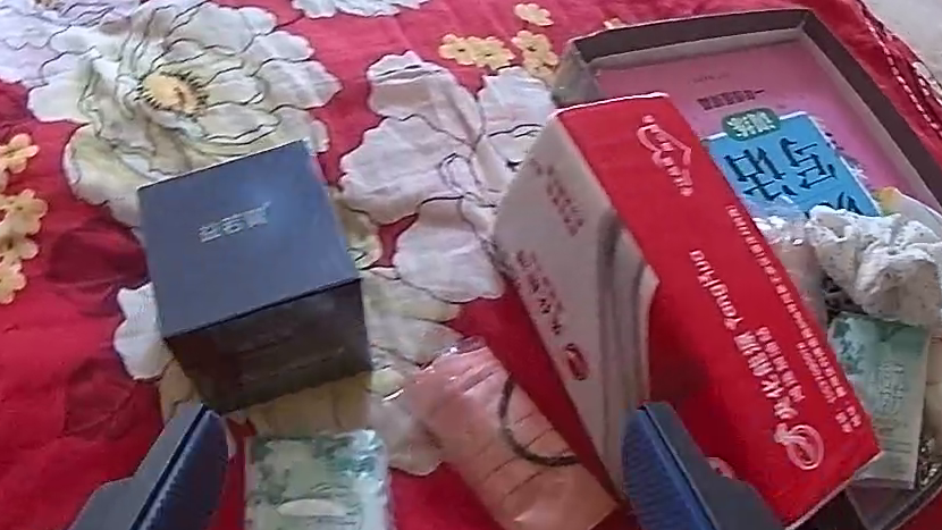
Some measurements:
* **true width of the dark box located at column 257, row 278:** 7cm
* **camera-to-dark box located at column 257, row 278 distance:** 24cm
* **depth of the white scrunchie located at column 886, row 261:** 25cm
